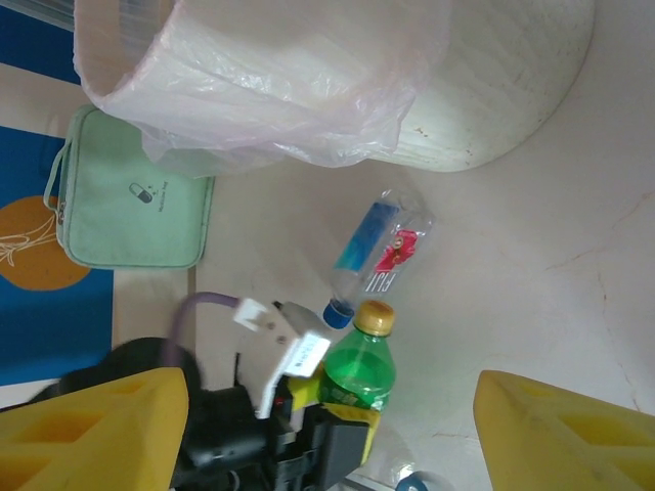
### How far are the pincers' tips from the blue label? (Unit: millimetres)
306 millimeters.

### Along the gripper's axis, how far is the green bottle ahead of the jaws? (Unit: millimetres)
169 millimeters.

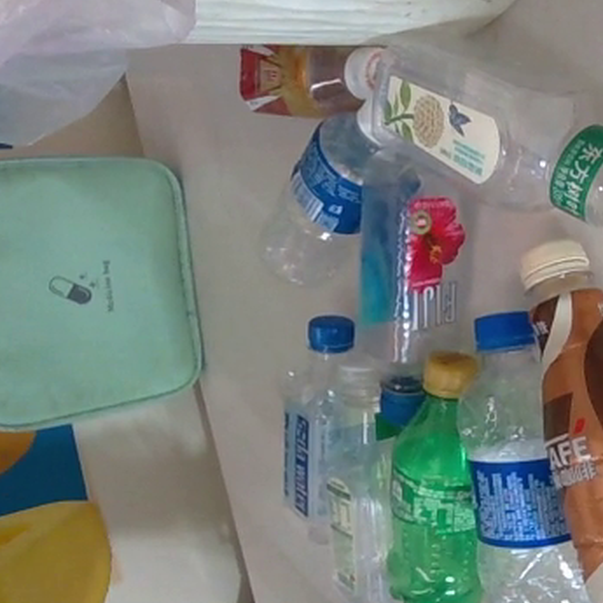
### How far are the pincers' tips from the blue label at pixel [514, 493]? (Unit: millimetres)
242 millimeters.

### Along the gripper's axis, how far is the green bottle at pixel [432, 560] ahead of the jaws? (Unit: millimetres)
207 millimeters.

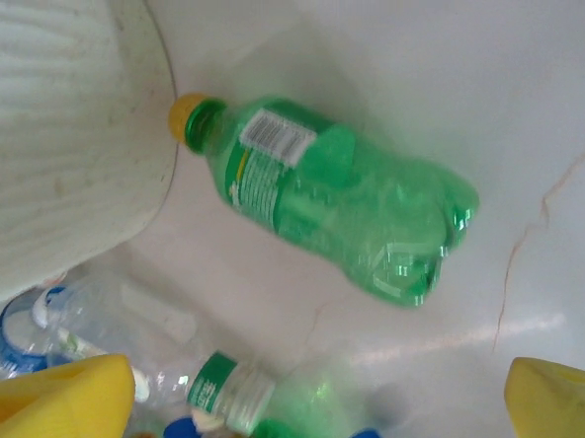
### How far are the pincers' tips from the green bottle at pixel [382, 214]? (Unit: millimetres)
71 millimeters.

